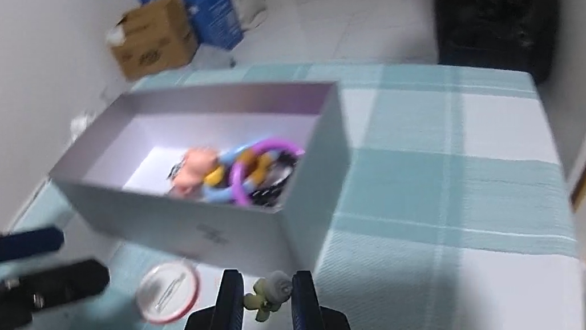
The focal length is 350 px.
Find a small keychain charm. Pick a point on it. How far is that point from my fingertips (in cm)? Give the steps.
Where the fingertips would meet: pixel (270, 287), depth ≈ 12.9 cm
Small keychain charm: pixel (270, 292), depth ≈ 11.8 cm
Ahead = object depth - fingertip depth = 11.8 - 12.9 = -1.1 cm
Right of the fingertips ≈ 0.0 cm
Down from the fingertips ≈ -0.1 cm
Distance = √(ahead² + right² + down²) = √((-1.1)² + 0.0² + (-0.1)²) = 1.1 cm
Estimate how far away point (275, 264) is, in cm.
16.6
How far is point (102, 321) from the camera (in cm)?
19.2
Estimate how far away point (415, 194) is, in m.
0.20
